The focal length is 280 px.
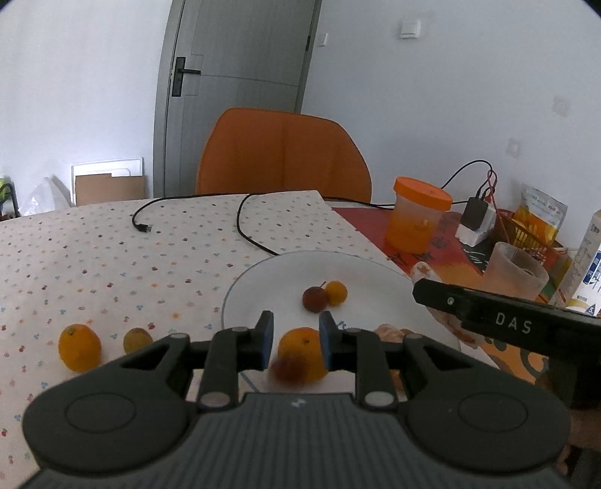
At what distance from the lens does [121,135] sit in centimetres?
124.6

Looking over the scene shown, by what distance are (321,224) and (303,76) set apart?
4.846 feet

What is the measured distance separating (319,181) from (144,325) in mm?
631

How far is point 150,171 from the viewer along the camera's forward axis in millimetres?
1439

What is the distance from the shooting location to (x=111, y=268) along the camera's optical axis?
271mm

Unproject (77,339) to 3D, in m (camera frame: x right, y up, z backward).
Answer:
(-0.166, -0.066, -0.154)

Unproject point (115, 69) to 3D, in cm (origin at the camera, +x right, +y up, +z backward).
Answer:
(-99.4, 98.3, -102.1)

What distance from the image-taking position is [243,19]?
3.822 feet

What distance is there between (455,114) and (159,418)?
3.298 ft

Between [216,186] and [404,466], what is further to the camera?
[216,186]

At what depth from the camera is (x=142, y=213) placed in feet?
1.291

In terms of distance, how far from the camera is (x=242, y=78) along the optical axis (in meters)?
1.375

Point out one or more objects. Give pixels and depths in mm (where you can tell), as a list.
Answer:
- small yellow-brown fruit [136, 338]: 183 mm
- orange chair [282, 153]: 723 mm
- charger [475, 218]: 524 mm
- carton [590, 270]
- small red fruit [313, 299]: 268 mm
- black cable [237, 220]

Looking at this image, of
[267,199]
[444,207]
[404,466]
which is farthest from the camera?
[267,199]

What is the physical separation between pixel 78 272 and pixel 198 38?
1.515m

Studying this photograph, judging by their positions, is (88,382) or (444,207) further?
(444,207)

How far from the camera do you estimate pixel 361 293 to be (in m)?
0.297

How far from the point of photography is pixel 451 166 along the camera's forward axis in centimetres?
79.8
